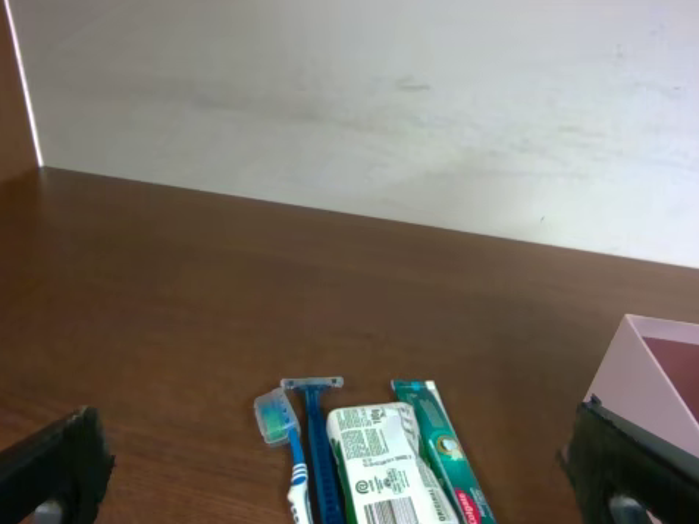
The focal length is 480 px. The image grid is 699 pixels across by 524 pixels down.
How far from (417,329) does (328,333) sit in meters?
0.082

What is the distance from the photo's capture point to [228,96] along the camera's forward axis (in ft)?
1.978

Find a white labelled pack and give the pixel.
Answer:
[379,460]

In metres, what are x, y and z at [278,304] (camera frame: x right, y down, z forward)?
(-0.067, 0.040, 0.446)

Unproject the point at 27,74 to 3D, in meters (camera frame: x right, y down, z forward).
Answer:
(-0.442, -0.258, 0.638)

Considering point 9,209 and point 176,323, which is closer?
point 176,323

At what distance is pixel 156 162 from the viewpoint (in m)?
0.664

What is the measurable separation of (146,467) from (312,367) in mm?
137

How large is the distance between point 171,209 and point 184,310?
230mm

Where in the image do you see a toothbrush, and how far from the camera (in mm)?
[287, 436], 304 mm

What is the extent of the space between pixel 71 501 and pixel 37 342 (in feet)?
1.147

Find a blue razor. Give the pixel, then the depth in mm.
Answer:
(312,416), 322 mm

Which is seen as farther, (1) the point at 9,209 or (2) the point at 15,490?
(1) the point at 9,209

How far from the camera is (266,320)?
424mm

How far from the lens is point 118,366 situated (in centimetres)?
35.7

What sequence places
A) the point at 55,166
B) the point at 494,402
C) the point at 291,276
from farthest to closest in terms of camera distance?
the point at 55,166 → the point at 291,276 → the point at 494,402

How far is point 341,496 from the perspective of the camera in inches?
10.53

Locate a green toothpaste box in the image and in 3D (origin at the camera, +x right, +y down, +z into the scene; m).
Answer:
(444, 454), at (0.058, 0.118, 0.293)

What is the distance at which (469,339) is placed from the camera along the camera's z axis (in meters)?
0.425

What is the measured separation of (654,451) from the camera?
73mm

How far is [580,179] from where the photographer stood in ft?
1.889
